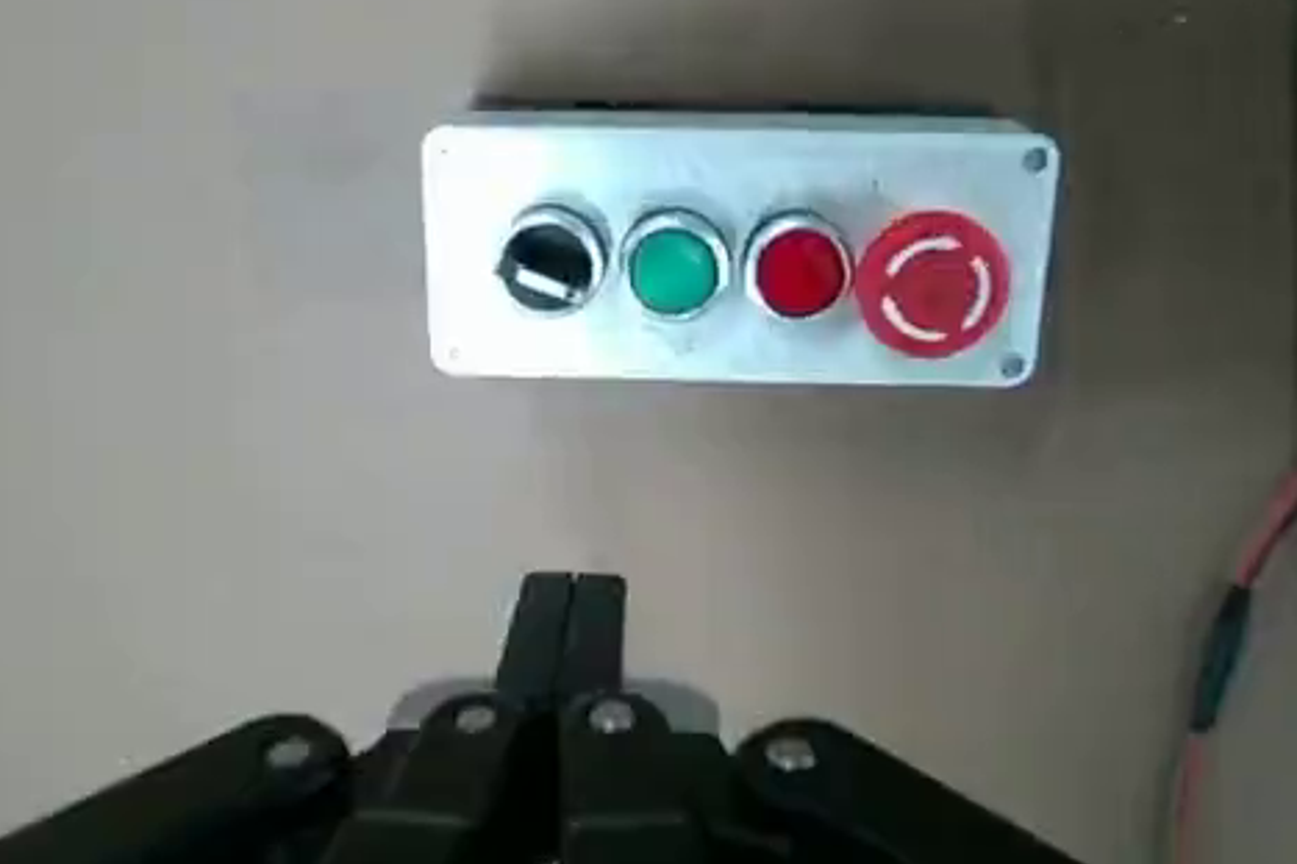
Sweeping a sheet leftward across the whole view, which ends up covered last: the emergency-stop button at pixel 929,281 or the green button at pixel 676,279?
Answer: The green button
Excluding the object nearer the right edge of the view, which one remains, the green button at pixel 676,279 or the emergency-stop button at pixel 929,281?
Answer: The green button
If the image were mistakenly rotated a full 360 degrees, which side of centre would the control box at pixel 867,251 land on, left or right?
Answer: Right
If this photo were mirrored side-to-side, on which side of centre would the control box at pixel 867,251 be: left or right?
Answer: Left
